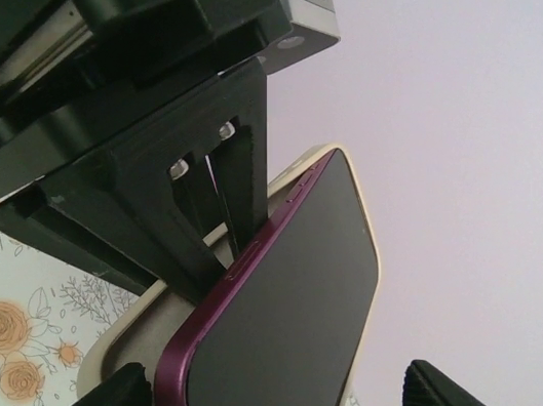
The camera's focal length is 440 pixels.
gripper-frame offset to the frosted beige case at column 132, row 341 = left by 4 centimetres, up by 0 centimetres and forward by 1 centimetre
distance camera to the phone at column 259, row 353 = 11 centimetres
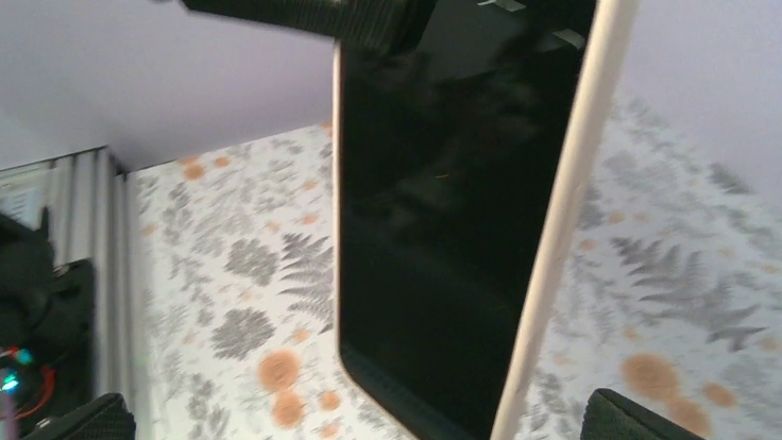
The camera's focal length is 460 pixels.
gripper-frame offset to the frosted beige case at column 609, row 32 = right by 4 centimetres, up by 7 centimetres and forward by 2 centimetres
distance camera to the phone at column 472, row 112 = 11 centimetres
